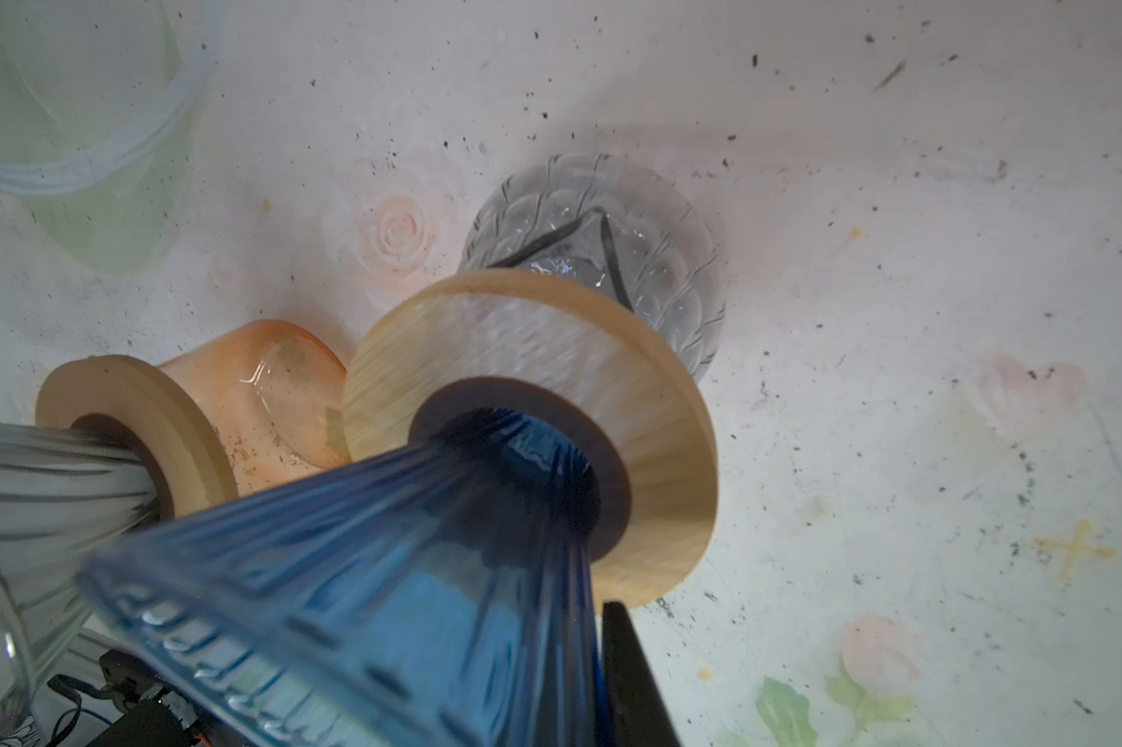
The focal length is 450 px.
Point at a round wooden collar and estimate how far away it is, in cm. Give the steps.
Pixel: (513, 339)
Edges: (380, 320), (715, 514)
Apparent size = sqrt((715 - 380)**2 + (514 - 320)**2) = 387 px
True size ~ 8.5 cm
Distance = focal length * true size / apparent size = 450 * 8.5 / 387 = 9.9 cm
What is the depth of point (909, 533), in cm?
20.0
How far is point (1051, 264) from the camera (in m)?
0.16
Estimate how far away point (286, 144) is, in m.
0.24
